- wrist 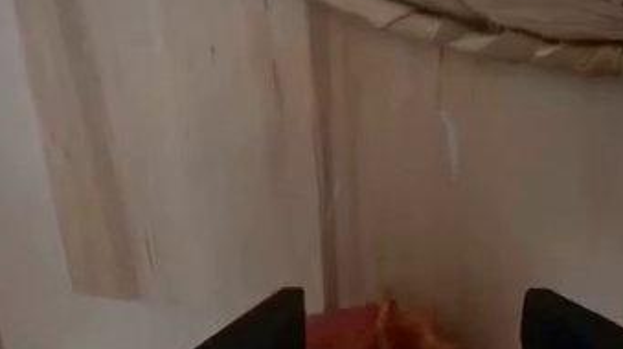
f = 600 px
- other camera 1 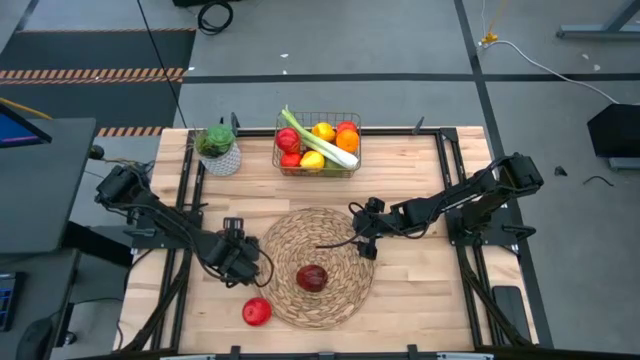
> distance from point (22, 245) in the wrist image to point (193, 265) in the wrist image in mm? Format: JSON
{"answer_mm": 70}
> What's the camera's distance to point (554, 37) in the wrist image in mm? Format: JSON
{"answer_mm": 122}
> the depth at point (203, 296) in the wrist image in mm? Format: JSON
{"answer_mm": 189}
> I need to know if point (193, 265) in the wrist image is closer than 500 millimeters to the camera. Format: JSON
{"answer": true}
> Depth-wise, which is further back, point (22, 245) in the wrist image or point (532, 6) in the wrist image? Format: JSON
{"answer": "point (22, 245) in the wrist image"}
